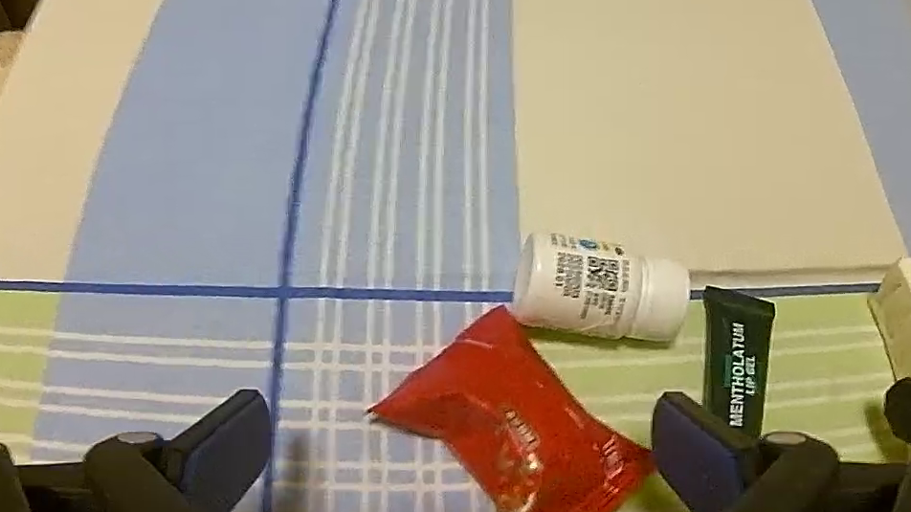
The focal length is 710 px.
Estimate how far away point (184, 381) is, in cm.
19.1
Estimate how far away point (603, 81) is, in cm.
25.8
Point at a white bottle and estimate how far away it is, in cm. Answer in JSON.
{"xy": [585, 286], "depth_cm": 19.0}
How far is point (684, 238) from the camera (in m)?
0.225
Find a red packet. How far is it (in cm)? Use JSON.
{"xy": [553, 472], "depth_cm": 16.1}
